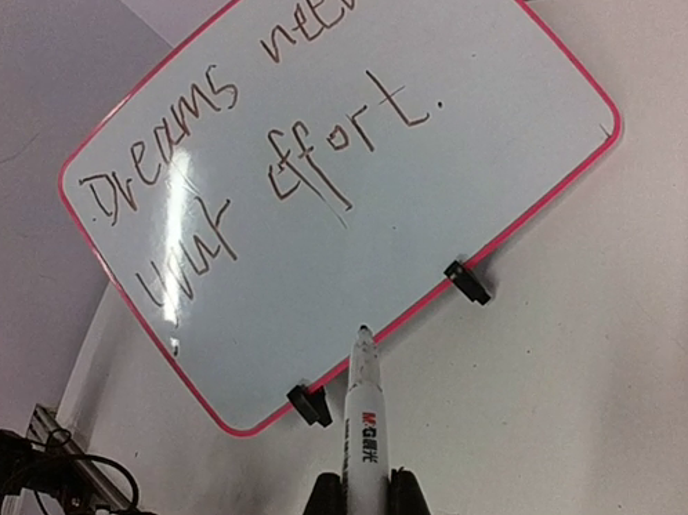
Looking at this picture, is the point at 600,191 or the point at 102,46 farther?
the point at 102,46

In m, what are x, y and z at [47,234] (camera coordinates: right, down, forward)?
(-0.528, -0.040, 0.737)

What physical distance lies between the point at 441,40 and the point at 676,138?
0.208 meters

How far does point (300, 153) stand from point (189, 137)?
0.096m

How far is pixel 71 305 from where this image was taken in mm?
773

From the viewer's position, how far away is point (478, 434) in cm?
30.9

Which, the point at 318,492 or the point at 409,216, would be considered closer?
the point at 318,492

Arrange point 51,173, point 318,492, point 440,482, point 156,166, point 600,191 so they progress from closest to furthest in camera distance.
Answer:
point 318,492, point 440,482, point 600,191, point 156,166, point 51,173

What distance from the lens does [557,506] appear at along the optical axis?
9.98 inches

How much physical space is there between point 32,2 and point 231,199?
71.6cm

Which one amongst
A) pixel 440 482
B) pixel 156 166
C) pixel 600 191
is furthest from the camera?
pixel 156 166

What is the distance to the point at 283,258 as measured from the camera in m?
0.363

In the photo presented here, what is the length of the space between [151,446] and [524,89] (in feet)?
1.807

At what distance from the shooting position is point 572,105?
1.085 feet

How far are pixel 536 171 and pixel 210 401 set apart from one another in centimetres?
31.9

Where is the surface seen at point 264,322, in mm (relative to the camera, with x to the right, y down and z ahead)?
(-62, 51, 366)

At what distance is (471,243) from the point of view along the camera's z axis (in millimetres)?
343

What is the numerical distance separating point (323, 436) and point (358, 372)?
290 mm

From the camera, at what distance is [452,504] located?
295mm

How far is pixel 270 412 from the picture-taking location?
36.7 cm

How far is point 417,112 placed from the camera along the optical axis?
0.347 m

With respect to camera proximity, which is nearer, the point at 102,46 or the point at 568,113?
the point at 568,113

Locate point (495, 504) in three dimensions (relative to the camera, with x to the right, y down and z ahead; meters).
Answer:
(0.099, 0.166, 0.278)
